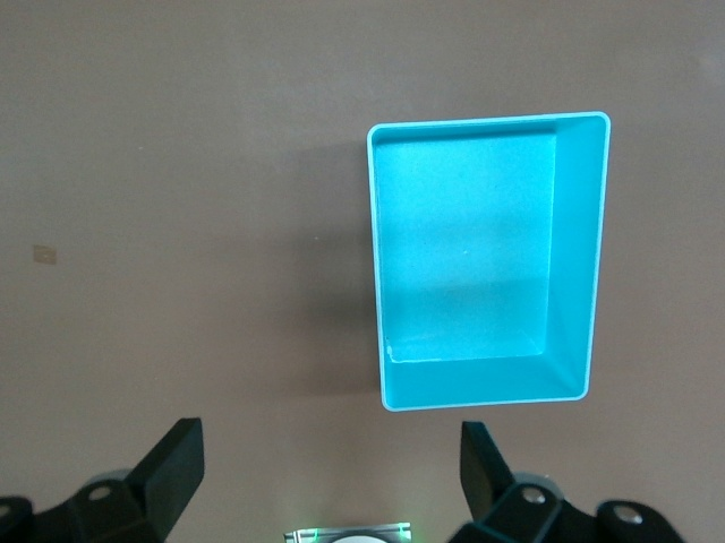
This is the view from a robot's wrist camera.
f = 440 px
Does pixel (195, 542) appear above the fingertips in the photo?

No

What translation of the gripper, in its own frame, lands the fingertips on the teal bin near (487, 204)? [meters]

Right 0.167 meters, up 0.101 meters and forward 0.395 meters

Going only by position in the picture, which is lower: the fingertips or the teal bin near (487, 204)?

The fingertips

